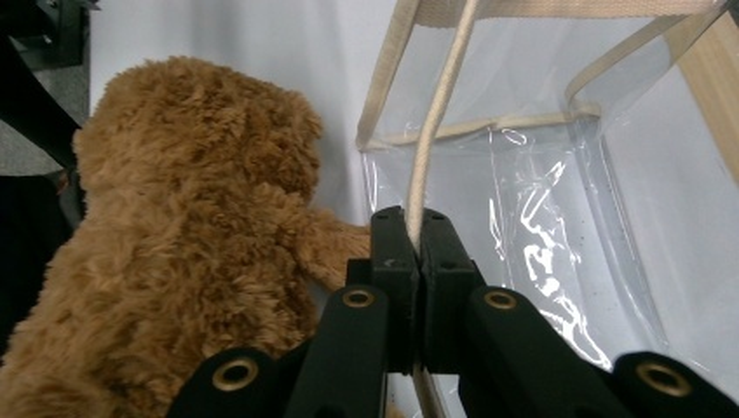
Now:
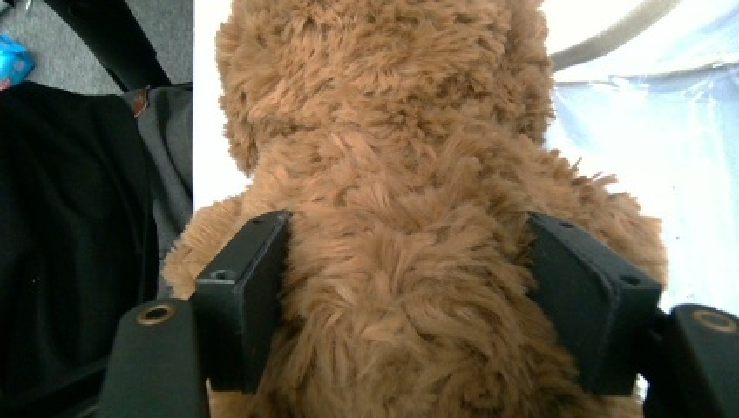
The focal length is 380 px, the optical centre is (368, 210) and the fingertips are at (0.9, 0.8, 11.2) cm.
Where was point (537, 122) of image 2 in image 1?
[287, 176]
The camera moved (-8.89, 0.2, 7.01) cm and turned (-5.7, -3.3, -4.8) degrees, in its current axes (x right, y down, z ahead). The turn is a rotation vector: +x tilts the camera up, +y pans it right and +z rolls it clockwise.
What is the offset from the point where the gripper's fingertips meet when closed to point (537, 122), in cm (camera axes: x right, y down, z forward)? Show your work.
Same point in image 1: (287, 176)
Lens distortion: small
Corrected for the turn = (287, 176) rotated by (5.7, 3.3, 4.8) degrees = (313, 132)
Parallax in x = 313 − 537 = -224 px
Pixels from centre = 313 − 368 = -55 px
Depth = (focal length × move right − pixels from centre × move ahead) / parallax = (380 × (-8.89) − (-55) × 7.01) / (-224) = (-3378.2 − (-385.55)) / (-224) = -2992.65 / (-224) = 13.4 cm
Right of the camera = (x − centre x) × depth / focal length = (537 − 368) × 13.4 / 380 = 6.0 cm
Down from the camera = (y − centre y) × depth / focal length = (122 − 210) × 13.4 / 380 = -3.1 cm
From the fingertips = (right, down, depth) − fingertips = (6.0, -3.1, 13.4) − (0.9, 0.8, 11.2) = (5.1, -3.9, 2.2) cm
If I closed now, would that point be between the fingertips? no
